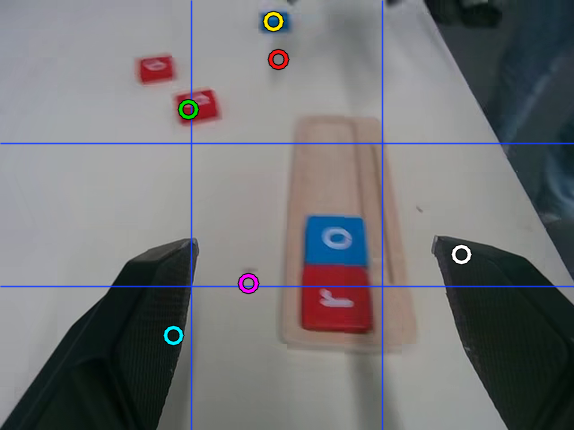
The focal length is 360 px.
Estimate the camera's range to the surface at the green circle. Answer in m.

Looks like 0.253 m.

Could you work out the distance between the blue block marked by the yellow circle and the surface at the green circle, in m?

Roughly 0.154 m.

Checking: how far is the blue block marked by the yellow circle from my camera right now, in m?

The depth is 0.340 m.

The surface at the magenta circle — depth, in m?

That's 0.173 m.

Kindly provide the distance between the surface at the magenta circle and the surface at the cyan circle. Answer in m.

About 0.092 m.

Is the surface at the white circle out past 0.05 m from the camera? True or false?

true

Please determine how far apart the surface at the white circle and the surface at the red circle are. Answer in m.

Looks like 0.283 m.

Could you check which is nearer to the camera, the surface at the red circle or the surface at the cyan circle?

The surface at the cyan circle is in front.

